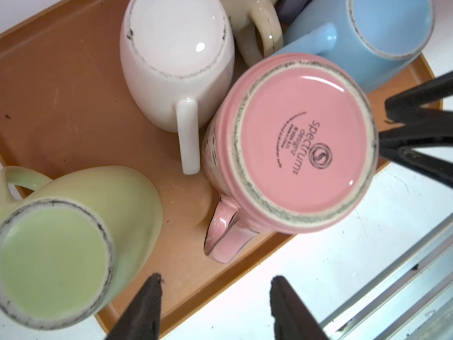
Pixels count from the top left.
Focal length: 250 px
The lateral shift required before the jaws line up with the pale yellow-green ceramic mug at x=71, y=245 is 7 cm left.
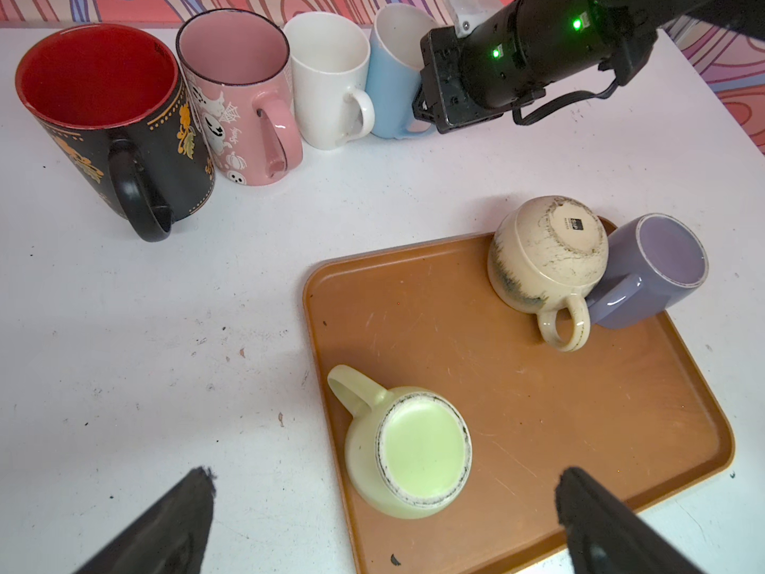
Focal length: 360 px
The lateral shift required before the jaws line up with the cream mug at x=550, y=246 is 14 cm right.
